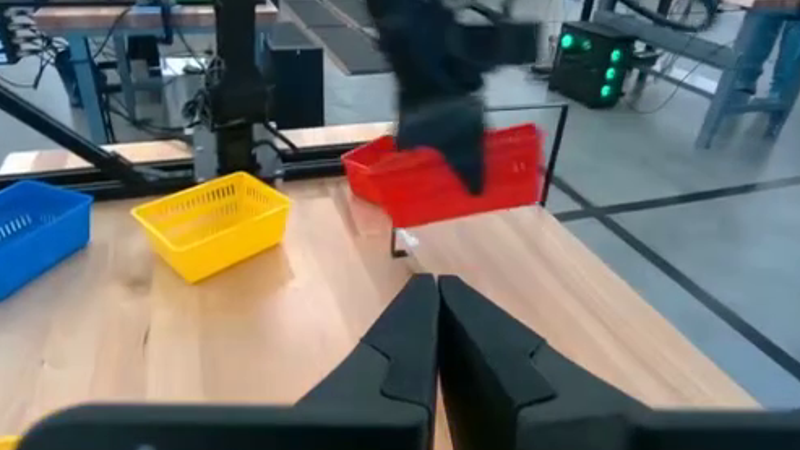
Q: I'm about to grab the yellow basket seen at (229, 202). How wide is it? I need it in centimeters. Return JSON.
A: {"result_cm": 15.7}
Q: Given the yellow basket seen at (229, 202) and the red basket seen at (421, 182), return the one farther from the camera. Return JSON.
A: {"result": "yellow basket"}
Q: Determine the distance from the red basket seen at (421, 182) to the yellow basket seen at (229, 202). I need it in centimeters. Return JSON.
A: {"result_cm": 32.0}
